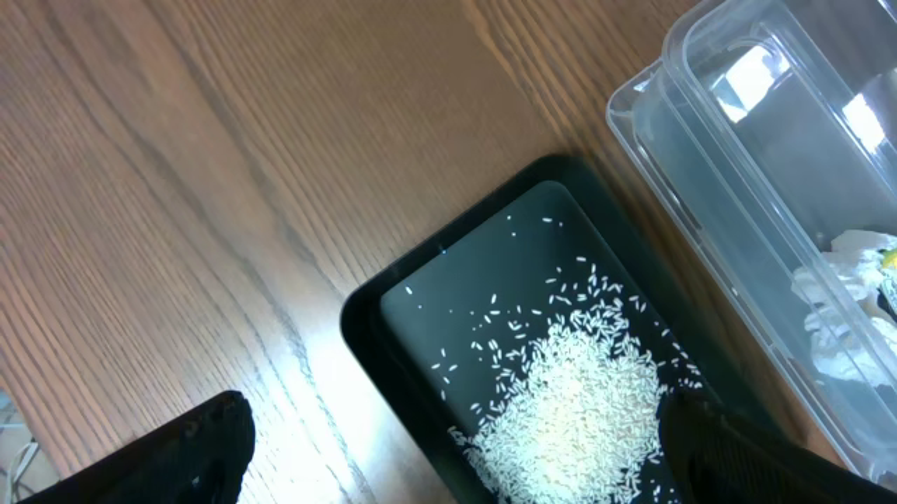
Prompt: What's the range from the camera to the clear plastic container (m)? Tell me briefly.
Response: Maybe 0.313 metres.

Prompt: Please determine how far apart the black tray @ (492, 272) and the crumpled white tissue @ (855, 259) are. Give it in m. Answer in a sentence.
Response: It's about 0.220 metres.

